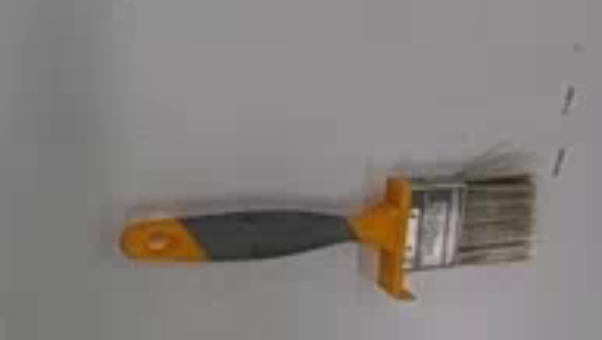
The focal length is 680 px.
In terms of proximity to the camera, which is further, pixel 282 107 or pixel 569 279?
pixel 569 279

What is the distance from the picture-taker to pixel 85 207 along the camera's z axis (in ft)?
0.98

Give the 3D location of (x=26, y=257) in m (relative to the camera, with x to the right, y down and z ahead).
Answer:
(-0.122, 0.039, 0.294)

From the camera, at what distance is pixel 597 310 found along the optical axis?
44.9 cm

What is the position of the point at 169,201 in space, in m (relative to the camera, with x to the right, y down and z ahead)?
(-0.062, 0.014, 0.315)

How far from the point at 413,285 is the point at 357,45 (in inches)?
5.48

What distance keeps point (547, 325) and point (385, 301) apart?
0.394 ft

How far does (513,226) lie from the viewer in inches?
15.12

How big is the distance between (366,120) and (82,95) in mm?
141

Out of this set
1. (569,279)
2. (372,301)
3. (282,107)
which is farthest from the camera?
(569,279)

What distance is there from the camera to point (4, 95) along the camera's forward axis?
10.73 inches

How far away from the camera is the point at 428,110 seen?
0.36 meters

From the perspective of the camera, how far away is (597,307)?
1.471 ft

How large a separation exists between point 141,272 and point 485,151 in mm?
195

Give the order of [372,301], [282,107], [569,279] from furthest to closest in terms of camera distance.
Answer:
1. [569,279]
2. [372,301]
3. [282,107]

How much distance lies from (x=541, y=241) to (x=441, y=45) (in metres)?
0.14

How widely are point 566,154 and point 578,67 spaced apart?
5.1cm

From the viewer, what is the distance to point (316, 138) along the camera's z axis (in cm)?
33.7

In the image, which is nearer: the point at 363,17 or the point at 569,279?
the point at 363,17

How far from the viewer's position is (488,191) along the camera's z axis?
37.0cm

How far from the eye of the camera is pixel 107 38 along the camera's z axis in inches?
11.15

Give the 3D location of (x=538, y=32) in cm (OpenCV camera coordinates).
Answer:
(12.8, -7.6, 37.4)

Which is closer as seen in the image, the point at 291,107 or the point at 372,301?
the point at 291,107
